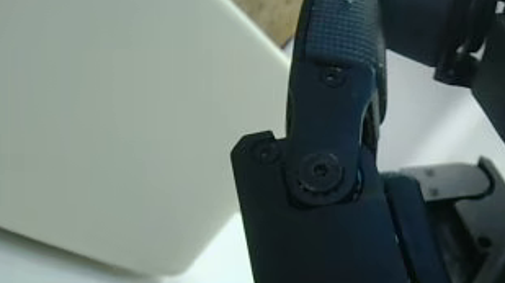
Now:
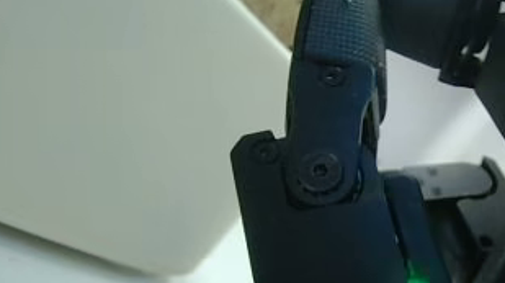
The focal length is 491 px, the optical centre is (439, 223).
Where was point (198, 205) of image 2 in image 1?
[190, 205]
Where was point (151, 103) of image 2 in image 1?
[142, 103]
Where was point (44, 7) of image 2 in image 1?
[34, 7]
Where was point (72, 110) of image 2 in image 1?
[62, 110]
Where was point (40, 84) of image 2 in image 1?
[29, 84]
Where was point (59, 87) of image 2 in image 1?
[49, 87]
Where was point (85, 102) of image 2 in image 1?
[75, 102]
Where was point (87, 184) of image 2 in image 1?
[77, 184]
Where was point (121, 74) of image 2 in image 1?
[112, 74]
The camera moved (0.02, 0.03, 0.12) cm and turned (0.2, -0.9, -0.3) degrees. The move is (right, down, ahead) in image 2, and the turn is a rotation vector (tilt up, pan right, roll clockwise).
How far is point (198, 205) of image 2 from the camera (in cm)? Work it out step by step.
Match in image 1: (190, 205)
Lens distortion: small
With the camera's turn undone = (190, 205) rotated by (-0.2, 0.9, 0.3) degrees = (200, 206)
Shift in x = 200 - 198 = 2 px, too small to triangulate
Depth by eye ≈ 28.4 cm
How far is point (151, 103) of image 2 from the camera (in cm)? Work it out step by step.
Match in image 1: (142, 103)
Lens distortion: small
With the camera's turn undone = (142, 103) rotated by (-0.2, 0.9, 0.3) degrees = (153, 104)
Shift in x = 153 - 151 = 2 px, too small to triangulate
Depth by eye ≈ 23.4 cm
